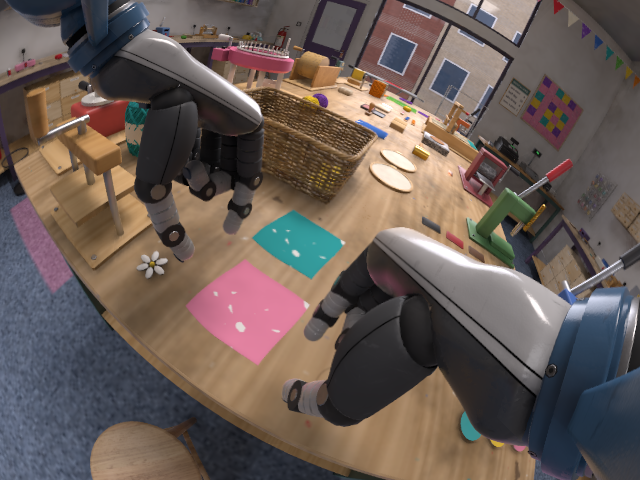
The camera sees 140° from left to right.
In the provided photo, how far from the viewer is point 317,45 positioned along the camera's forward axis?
141.30 inches

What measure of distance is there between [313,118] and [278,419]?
0.676 m

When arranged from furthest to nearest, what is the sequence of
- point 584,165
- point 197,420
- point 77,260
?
1. point 584,165
2. point 197,420
3. point 77,260

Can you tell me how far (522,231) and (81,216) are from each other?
16.757 feet

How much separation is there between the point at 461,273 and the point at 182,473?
70.2 cm

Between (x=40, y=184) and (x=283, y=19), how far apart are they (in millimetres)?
4893

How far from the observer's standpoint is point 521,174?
9.750ft

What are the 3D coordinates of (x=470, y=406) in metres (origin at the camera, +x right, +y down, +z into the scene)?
(0.050, 0.055, 0.065)

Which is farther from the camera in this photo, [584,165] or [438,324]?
[584,165]

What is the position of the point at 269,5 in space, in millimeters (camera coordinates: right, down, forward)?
(-885, -4109, 3228)

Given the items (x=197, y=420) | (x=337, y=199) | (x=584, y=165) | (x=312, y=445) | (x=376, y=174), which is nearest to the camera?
(x=312, y=445)

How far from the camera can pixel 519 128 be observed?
303.8 cm

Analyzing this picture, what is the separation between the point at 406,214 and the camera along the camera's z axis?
0.642 metres

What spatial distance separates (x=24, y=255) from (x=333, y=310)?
1.843 meters

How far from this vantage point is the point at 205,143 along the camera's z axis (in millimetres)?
245

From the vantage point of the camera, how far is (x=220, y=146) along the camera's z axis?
257 millimetres

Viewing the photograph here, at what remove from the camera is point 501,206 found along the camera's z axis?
0.621 meters

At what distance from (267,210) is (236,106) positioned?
30.3 centimetres

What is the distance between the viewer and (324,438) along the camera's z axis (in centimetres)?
23.9

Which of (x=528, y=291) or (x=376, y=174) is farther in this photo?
(x=376, y=174)

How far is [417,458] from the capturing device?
0.240 metres

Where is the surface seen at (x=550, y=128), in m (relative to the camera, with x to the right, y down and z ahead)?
(3.663, -1.772, 2.743)

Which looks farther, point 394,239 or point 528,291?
point 394,239
